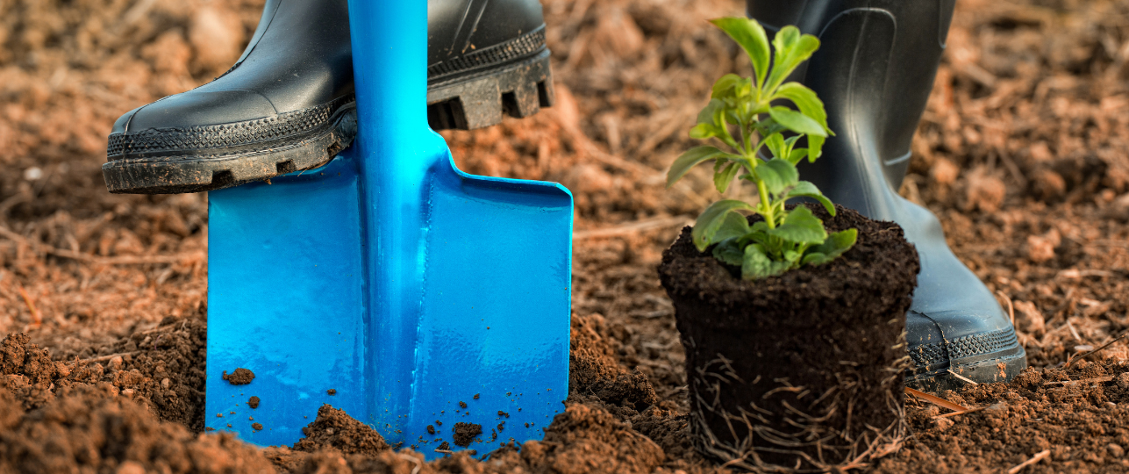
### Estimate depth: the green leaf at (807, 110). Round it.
53 centimetres

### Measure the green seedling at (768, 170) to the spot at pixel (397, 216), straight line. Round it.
25 centimetres

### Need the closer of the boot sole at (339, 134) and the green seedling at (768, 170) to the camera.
the green seedling

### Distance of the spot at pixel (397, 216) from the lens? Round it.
67 centimetres

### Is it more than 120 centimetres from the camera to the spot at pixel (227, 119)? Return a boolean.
false

